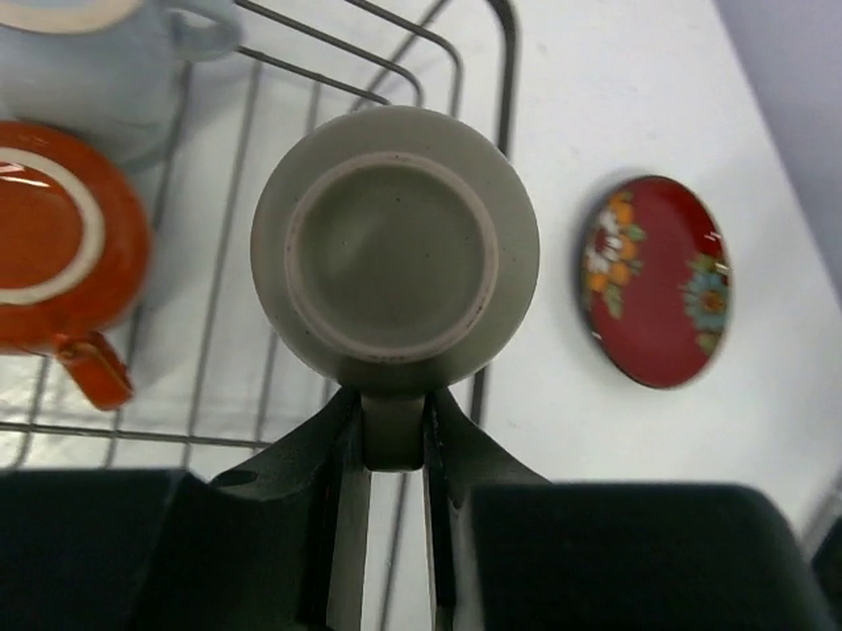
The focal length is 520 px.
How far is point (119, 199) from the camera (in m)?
0.18
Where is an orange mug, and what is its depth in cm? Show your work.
Location: (74, 230)
Endpoints: (75, 138), (75, 381)
Size in the image = 381 - 138 = 243 px
Actual size ≈ 8.6 cm
Distance from the camera = focal length * actual size / size in the image = 520 * 8.6 / 243 = 18.4 cm
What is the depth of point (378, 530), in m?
0.12
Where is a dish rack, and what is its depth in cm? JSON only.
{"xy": [50, 427], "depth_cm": 22.7}
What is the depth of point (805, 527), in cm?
48.2
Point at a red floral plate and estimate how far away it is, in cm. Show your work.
Location: (655, 270)
Endpoints: (655, 176), (655, 387)
Size in the image = 387 - 176 = 211 px
Actual size ≈ 15.7 cm
Distance from the camera = focal length * actual size / size in the image = 520 * 15.7 / 211 = 38.7 cm
